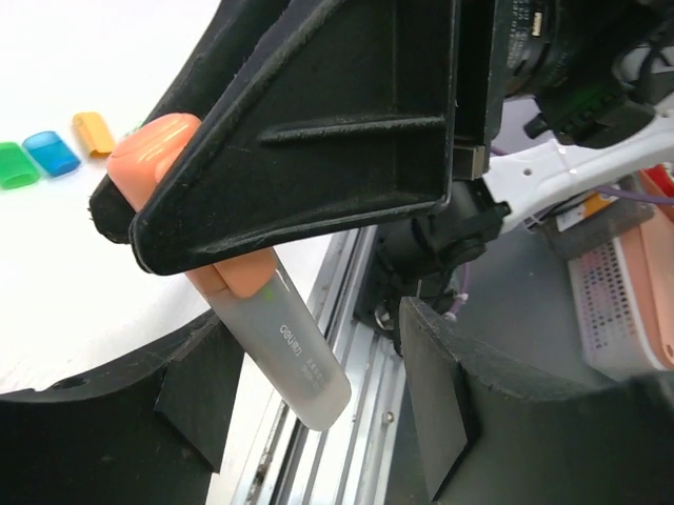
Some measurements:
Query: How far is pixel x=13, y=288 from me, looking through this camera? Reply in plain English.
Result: Pixel x=13, y=288 appears at a camera distance of 27.4 cm.
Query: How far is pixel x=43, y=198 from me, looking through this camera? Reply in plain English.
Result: Pixel x=43, y=198 appears at a camera distance of 30.9 cm.
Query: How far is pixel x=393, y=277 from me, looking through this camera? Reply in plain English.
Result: Pixel x=393, y=277 appears at a camera distance of 45.7 cm.
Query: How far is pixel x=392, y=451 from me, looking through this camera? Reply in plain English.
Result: Pixel x=392, y=451 appears at a camera distance of 38.2 cm.
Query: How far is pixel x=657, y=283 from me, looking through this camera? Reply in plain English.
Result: Pixel x=657, y=283 appears at a camera distance of 59.1 cm.
